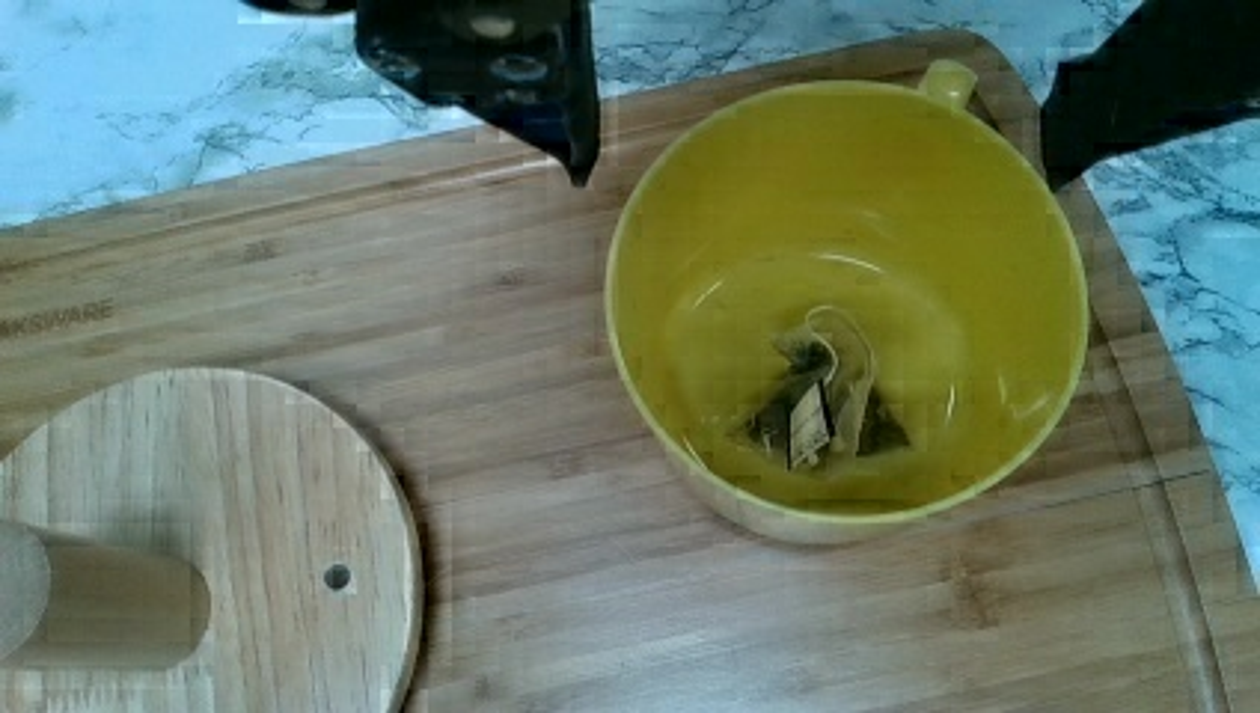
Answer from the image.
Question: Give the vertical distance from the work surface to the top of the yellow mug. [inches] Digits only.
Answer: 4.0

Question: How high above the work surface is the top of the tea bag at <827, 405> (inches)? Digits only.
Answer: 2.2

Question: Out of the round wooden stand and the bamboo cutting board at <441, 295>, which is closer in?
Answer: round wooden stand

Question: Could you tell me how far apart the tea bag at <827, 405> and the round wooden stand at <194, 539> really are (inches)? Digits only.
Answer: 7.2

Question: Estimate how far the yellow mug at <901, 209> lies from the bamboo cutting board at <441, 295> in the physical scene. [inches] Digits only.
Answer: 6.0

